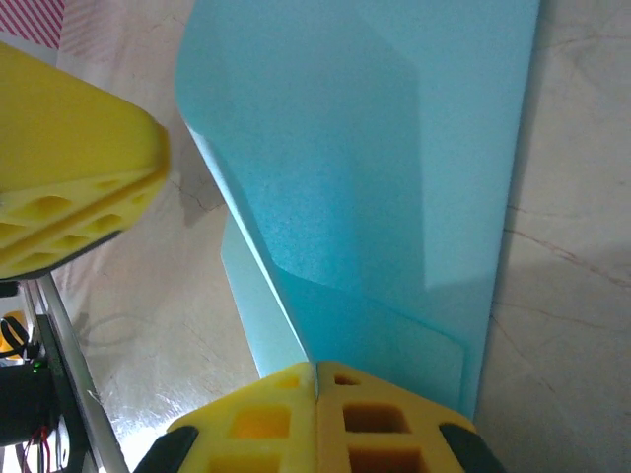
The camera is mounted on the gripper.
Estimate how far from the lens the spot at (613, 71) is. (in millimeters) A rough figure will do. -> roughly 63 mm
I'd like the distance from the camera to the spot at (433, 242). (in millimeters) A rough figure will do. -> roughly 82 mm
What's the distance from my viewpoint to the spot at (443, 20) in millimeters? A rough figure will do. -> roughly 83 mm
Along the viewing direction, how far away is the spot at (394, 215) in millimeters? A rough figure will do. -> roughly 88 mm
